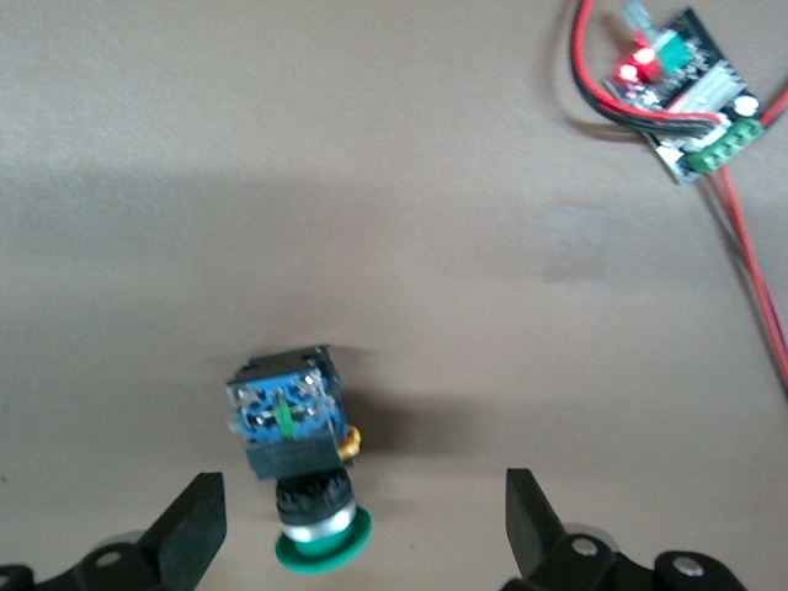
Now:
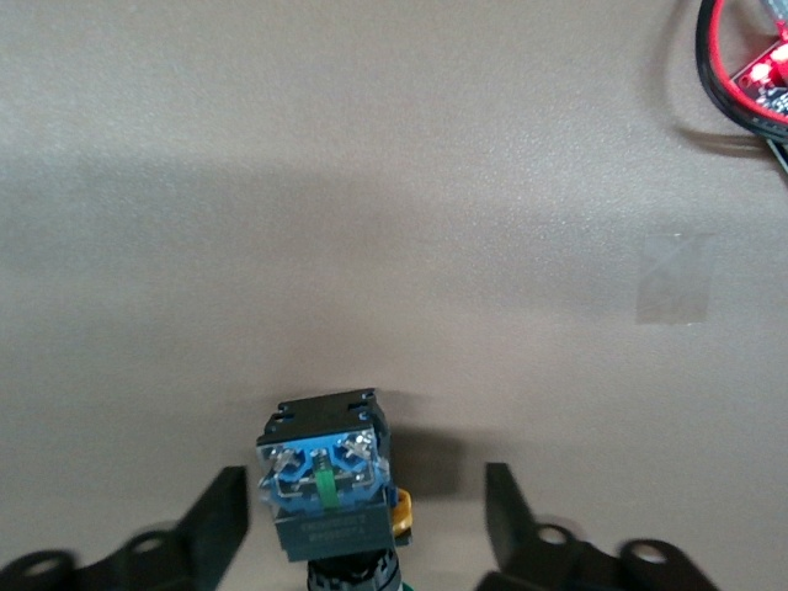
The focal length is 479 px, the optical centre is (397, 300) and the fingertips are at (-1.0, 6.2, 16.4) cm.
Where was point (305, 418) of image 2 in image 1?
[268, 366]
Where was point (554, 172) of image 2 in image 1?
[466, 160]
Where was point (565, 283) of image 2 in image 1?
[482, 252]
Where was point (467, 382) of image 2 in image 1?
[405, 338]
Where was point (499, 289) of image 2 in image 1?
[428, 259]
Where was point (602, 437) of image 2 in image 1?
[523, 383]
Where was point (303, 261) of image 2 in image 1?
[264, 241]
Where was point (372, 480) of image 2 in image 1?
[320, 413]
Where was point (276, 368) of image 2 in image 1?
[245, 330]
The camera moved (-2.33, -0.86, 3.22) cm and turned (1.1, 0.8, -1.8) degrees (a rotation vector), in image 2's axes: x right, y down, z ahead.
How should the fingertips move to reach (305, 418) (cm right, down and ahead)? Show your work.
In image 1: (268, 366)
Lens distortion: small
With the camera's turn undone = (268, 366) rotated by (-1.1, -0.8, 1.8) degrees = (258, 371)
Parallax in x = 258 − 305 = -47 px
Pixels from centre = 258 − 397 = -139 px
Depth = (focal length × move right − pixels from centre × move ahead) / parallax = (479 × (-2.33) − (-139) × 3.22) / (-47) = (-1116.07 − (-447.58)) / (-47) = -668.49 / (-47) = 14.2 cm
Right of the camera = (x − centre x) × depth / focal length = (305 − 397) × 14.2 / 479 = -2.7 cm
Down from the camera = (y − centre y) × depth / focal length = (418 − 300) × 14.2 / 479 = 3.5 cm
From the fingertips = (right, down, depth) − fingertips = (-2.7, 3.5, 14.2) − (-1.0, 6.2, 16.4) = (-1.7, -2.7, -2.2) cm
Would the fingertips close on that exact spot? no
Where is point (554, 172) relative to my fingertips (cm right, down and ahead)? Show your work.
In image 1: (466, 160)
Lens distortion: small
With the camera's turn undone = (466, 160) rotated by (-1.1, -0.8, 1.8) degrees = (463, 172)
Parallax in x = 463 − 554 = -91 px
Pixels from centre = 463 − 397 = 66 px
Depth = (focal length × move right − pixels from centre × move ahead) / parallax = (479 × (-2.33) − 66 × 3.22) / (-91) = (-1116.07 − 212.52) / (-91) = -1328.59 / (-91) = 14.6 cm
Right of the camera = (x − centre x) × depth / focal length = (554 − 397) × 14.6 / 479 = 4.8 cm
Down from the camera = (y − centre y) × depth / focal length = (172 − 300) × 14.6 / 479 = -3.9 cm
From the fingertips = (right, down, depth) − fingertips = (4.8, -3.9, 14.6) − (-1.0, 6.2, 16.4) = (5.8, -10.1, -1.8) cm
Would the fingertips close on that exact spot? no
